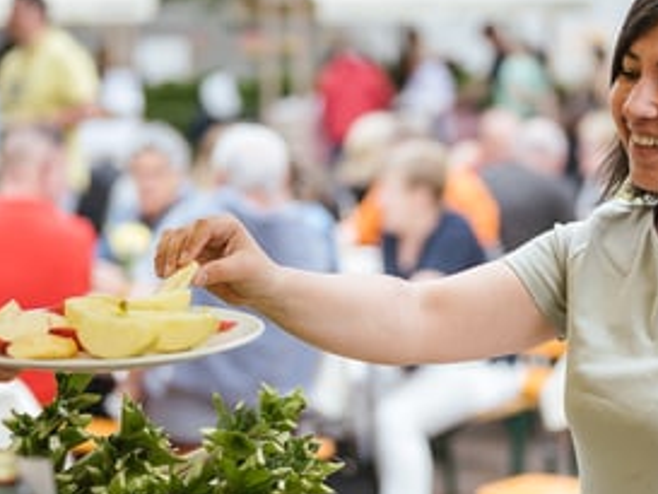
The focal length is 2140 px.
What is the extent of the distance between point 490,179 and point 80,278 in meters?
3.59

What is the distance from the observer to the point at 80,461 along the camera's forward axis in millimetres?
3001

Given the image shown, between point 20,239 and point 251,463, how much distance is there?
5.33m

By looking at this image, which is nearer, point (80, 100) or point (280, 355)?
point (280, 355)

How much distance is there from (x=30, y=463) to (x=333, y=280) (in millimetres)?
1251

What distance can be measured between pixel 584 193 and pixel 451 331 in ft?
35.7

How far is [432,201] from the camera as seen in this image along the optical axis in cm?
908

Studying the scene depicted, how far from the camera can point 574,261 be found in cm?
328

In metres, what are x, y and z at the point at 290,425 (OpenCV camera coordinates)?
(-0.06, 0.26, 3.07)

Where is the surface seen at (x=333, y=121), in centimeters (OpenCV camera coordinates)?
(5, -122, 2089)

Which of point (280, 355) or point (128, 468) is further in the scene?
point (280, 355)

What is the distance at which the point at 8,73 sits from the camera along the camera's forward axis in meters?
15.0

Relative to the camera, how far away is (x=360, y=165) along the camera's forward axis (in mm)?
13180

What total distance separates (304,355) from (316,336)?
475cm

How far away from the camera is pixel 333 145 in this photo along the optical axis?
21.1 m

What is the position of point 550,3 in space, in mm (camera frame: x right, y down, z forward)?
(2305, -2530, 22241)

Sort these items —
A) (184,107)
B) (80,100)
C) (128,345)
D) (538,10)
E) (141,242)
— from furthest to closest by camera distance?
(184,107) → (538,10) → (80,100) → (141,242) → (128,345)

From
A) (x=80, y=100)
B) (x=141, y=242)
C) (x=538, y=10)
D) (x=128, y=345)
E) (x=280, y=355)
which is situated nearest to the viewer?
(x=128, y=345)

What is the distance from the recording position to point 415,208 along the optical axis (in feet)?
29.7

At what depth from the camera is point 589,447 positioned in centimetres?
314

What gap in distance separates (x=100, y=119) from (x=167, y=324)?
13762 millimetres

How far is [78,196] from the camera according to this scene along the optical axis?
1387 cm

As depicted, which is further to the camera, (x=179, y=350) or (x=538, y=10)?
(x=538, y=10)
